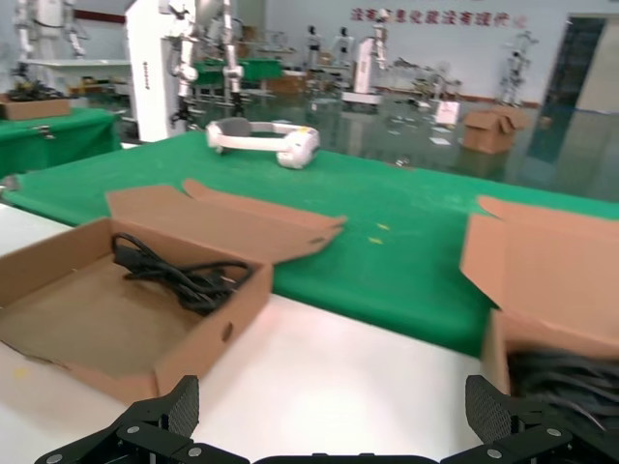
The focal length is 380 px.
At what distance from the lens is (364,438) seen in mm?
289

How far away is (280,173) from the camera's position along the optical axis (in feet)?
2.615

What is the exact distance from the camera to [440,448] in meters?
0.286

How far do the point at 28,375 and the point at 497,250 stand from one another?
0.477 m

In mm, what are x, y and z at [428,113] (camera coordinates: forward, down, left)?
(5435, -1728, -1694)

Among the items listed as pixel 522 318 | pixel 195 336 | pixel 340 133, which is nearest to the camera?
pixel 195 336

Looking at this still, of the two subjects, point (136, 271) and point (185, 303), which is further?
point (136, 271)

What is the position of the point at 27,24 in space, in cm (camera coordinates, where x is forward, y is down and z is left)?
(380.6, -212.2, 287.8)

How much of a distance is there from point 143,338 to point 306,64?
7008 millimetres

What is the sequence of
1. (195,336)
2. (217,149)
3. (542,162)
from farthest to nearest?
(542,162), (217,149), (195,336)

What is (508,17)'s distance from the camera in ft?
18.874

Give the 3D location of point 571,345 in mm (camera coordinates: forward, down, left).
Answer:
(336, 100, -233)

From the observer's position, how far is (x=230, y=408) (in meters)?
0.305

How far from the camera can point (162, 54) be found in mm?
2277

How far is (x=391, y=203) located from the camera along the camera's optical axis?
68.9 centimetres

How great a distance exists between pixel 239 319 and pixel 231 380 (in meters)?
0.060

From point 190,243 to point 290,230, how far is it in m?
0.152

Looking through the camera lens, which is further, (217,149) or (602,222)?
(217,149)

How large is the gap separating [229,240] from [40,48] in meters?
4.824

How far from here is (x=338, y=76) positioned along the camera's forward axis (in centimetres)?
660.4

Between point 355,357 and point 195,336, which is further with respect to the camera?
point 355,357

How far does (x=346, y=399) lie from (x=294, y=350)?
0.072 m

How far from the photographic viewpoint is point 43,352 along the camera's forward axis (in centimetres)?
33.7
